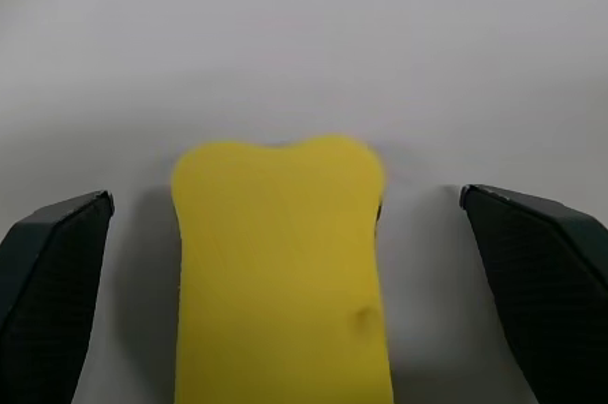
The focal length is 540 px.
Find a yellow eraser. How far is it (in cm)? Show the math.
Location: (283, 380)
Edge pixels: (179, 312), (381, 312)
Apparent size = 381 - 179 = 202 px
Physical size ≈ 3.2 cm
Depth = focal length · physical size / apparent size = 540 · 3.2 / 202 = 8.6 cm
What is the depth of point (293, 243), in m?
0.088
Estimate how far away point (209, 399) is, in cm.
8.0
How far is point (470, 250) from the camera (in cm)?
10.1
